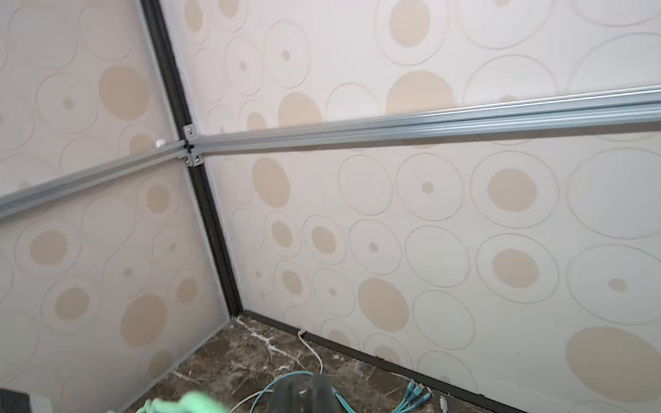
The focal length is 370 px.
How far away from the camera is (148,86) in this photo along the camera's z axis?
769 mm

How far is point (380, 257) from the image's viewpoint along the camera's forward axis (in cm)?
68.0

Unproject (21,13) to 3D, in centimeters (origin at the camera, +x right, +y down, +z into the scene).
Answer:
(-52.8, -30.8, 57.7)

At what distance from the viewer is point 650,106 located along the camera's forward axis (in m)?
0.380

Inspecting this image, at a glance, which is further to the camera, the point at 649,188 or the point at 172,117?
the point at 172,117

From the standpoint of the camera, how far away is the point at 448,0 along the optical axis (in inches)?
18.09

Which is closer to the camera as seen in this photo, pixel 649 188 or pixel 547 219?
pixel 649 188

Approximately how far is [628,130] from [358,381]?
53.1 centimetres

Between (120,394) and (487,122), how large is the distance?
0.848 metres

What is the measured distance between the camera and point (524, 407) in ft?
2.015

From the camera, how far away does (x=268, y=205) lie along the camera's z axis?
79.5 cm

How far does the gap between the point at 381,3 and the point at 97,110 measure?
0.568 metres

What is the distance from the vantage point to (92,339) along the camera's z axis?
0.717 metres

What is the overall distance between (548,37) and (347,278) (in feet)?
1.616

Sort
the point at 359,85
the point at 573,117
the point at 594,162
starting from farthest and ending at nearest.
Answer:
1. the point at 359,85
2. the point at 594,162
3. the point at 573,117

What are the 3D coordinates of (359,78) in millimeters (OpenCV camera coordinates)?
(42, -185, 566)

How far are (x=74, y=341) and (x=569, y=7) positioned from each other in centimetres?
91.3

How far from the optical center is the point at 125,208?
75.0cm

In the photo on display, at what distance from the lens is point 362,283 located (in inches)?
28.65

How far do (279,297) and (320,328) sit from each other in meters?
0.121

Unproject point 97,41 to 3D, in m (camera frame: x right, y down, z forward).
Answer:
(-0.458, -0.303, 0.677)

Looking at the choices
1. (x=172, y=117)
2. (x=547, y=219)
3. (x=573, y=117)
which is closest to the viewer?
(x=573, y=117)

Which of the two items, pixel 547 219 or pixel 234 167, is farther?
pixel 234 167
